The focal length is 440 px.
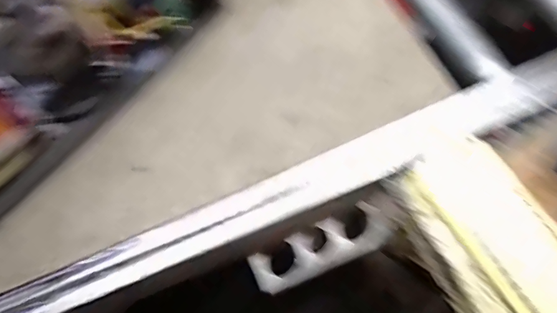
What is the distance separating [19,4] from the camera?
1.274 feet

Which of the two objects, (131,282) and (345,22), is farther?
(345,22)

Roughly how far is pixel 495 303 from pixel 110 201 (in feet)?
1.25

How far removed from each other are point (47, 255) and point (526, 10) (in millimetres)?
871

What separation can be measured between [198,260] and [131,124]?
0.17 metres

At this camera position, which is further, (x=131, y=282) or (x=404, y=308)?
(x=404, y=308)

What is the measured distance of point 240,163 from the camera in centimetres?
46.9

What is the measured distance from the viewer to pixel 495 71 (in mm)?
507

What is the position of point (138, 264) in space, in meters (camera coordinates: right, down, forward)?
(-0.139, 0.107, 0.434)

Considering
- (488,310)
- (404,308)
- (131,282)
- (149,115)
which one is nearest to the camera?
(488,310)

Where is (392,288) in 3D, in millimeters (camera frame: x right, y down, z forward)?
(198, 230, 764)

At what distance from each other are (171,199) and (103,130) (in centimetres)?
12.1

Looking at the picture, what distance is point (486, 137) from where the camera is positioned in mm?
462

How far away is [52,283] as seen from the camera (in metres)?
0.43

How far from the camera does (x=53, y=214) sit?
0.45 metres

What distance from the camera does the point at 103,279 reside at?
0.43 meters

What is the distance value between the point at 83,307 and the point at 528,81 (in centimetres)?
53.1

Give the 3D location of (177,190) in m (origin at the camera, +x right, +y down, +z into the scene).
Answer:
(-0.106, 0.036, 0.463)

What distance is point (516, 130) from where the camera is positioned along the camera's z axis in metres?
0.46

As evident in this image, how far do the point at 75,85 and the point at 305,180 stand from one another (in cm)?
27.9

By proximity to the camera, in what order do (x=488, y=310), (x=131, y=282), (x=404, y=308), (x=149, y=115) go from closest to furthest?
(x=488, y=310)
(x=131, y=282)
(x=149, y=115)
(x=404, y=308)

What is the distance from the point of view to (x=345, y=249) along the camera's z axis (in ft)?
1.57
